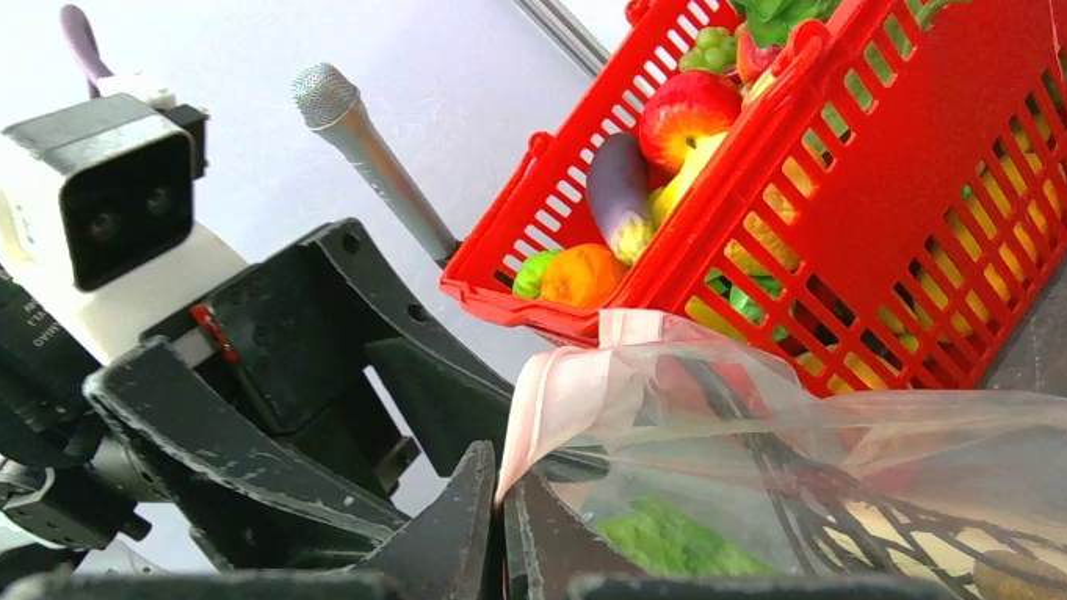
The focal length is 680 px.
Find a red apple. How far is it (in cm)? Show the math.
Location: (691, 110)
Opposite edges: (642, 150), (729, 79)
Span in the image = sqrt((729 - 642)**2 + (150 - 79)**2) = 112 px
Physical span ~ 7.7 cm
Distance = focal length * physical span / span in the image = 680 * 7.7 / 112 = 46.8 cm
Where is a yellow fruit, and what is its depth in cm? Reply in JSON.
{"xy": [964, 235], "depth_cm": 35.8}
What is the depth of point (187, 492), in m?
0.180
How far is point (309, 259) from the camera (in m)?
0.223
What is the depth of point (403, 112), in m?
0.851
